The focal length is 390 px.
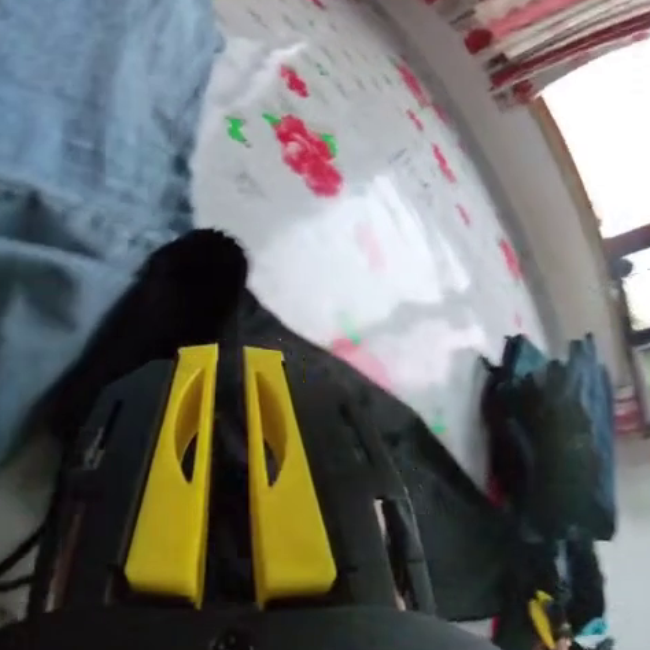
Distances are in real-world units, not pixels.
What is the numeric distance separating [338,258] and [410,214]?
37.3 centimetres

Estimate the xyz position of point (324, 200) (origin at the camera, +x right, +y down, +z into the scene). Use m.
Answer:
(0.003, -0.191, 0.583)

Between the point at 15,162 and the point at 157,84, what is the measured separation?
17.8 centimetres

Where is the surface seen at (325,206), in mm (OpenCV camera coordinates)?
(5, -181, 580)

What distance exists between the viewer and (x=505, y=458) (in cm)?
84.4

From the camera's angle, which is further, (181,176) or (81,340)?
(181,176)

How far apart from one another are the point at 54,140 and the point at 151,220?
4.53 inches

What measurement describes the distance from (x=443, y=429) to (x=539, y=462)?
328 millimetres

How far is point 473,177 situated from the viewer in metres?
1.594

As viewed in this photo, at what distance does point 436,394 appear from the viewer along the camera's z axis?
695 millimetres

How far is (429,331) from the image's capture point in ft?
2.434

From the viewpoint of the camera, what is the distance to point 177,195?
0.344 metres

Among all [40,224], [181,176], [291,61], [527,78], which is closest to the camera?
[40,224]

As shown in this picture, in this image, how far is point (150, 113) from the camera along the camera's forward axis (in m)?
0.316

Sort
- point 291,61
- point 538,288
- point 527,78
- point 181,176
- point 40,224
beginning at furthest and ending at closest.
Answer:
point 538,288 > point 527,78 > point 291,61 > point 181,176 > point 40,224

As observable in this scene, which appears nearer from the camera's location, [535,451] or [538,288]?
[535,451]

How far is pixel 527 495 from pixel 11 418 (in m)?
1.012

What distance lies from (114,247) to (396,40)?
1.974 metres

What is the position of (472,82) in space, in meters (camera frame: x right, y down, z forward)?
(0.768, -1.165, 1.646)

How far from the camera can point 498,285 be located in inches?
51.74

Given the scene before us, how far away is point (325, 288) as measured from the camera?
1.687 feet

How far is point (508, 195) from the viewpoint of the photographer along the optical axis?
1.871m
